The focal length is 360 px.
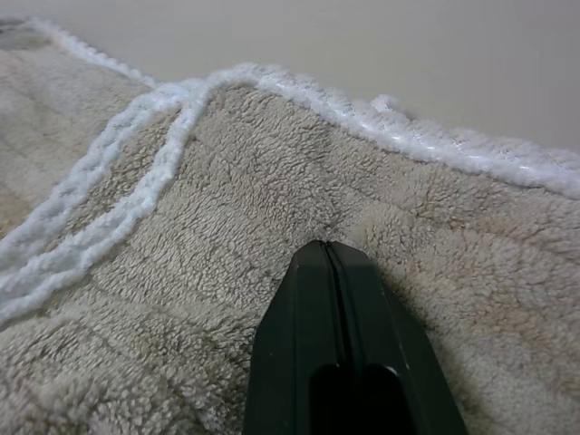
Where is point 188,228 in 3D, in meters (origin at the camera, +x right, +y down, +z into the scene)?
(-0.025, 0.003, 0.094)

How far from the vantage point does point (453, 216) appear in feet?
0.288

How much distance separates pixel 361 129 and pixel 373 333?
6.1 centimetres

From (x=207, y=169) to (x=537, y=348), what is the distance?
9.0cm

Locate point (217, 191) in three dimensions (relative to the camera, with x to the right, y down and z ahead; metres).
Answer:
(-0.019, -0.007, 0.099)

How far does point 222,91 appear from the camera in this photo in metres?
0.114

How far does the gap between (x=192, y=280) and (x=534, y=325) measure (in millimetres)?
77

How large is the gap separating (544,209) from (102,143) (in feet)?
0.407

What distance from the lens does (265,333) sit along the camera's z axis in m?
0.064

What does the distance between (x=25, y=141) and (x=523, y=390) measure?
0.516 feet

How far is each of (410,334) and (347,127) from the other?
61mm

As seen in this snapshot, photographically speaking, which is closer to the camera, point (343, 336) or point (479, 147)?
point (343, 336)

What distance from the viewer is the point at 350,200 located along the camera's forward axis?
0.317 feet

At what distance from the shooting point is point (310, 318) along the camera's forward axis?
0.064 metres

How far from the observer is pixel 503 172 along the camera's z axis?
0.090m

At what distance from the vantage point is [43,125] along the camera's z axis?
123 mm

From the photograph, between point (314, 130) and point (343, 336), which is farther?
point (314, 130)

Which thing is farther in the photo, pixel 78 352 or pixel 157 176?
pixel 157 176

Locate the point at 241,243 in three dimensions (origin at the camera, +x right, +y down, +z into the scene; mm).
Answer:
(-11, 7, 92)

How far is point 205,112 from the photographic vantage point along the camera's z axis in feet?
0.365

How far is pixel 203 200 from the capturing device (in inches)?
3.85
